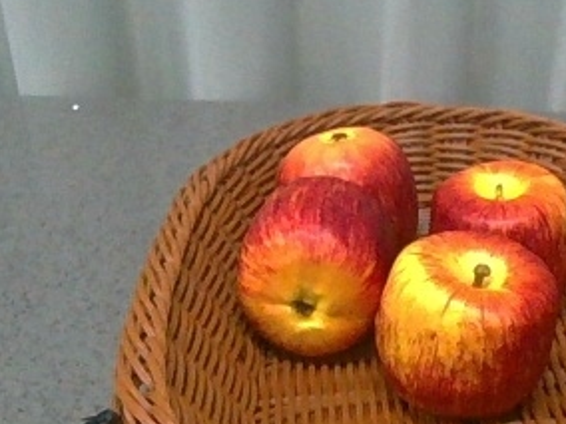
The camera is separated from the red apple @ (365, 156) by 37.3 cm.
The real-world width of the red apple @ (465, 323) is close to 6.4 cm.
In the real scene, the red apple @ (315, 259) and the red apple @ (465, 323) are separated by 6.8 cm, point to point.
